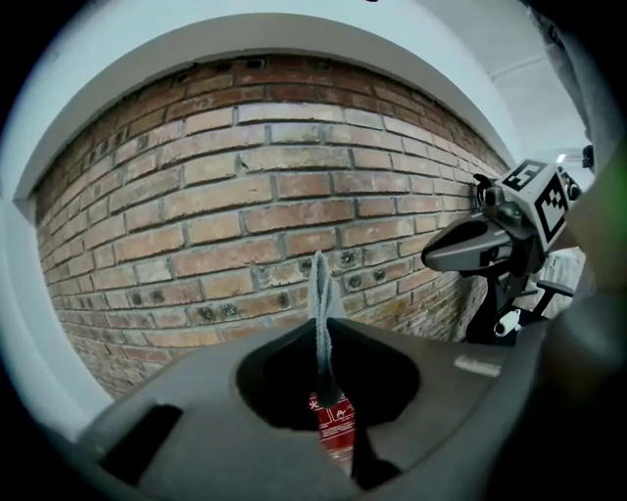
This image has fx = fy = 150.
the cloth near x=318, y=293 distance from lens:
10.7 cm
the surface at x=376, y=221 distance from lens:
34.6 cm
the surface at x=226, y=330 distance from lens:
28.6 cm
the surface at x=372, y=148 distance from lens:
31.5 cm
